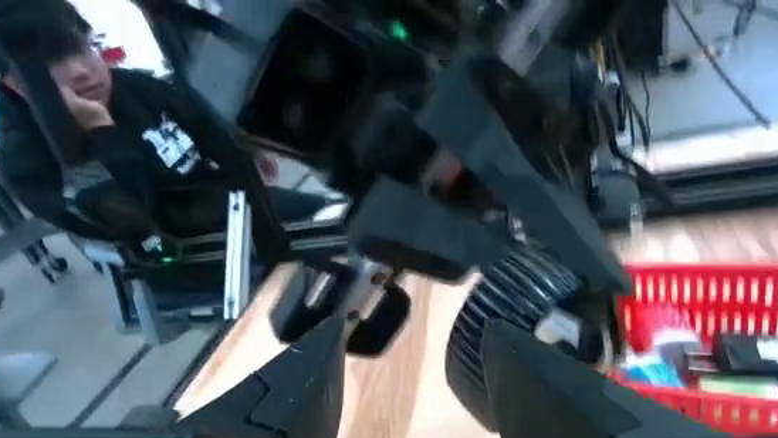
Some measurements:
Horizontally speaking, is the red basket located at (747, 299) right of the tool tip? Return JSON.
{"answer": true}
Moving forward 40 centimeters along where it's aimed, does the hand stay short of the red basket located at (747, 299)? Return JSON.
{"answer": false}
